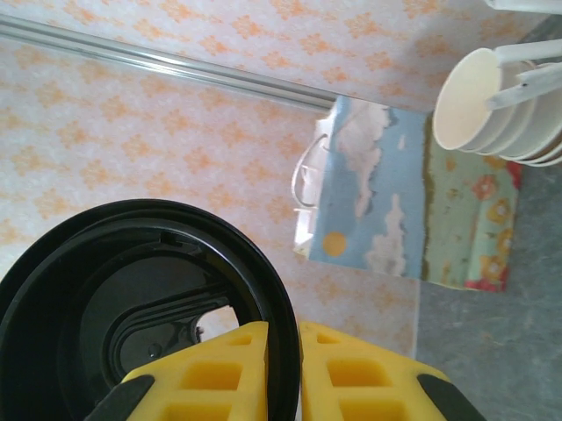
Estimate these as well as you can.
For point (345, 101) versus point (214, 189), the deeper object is point (214, 189).
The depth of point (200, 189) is 69.2 cm.
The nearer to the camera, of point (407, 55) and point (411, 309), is point (407, 55).
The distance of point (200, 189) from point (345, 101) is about 37.8 cm.
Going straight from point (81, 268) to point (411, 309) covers 72.9 cm.
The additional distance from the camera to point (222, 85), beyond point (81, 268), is 62.9 cm.
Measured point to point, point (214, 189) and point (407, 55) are 43.8 cm apart.
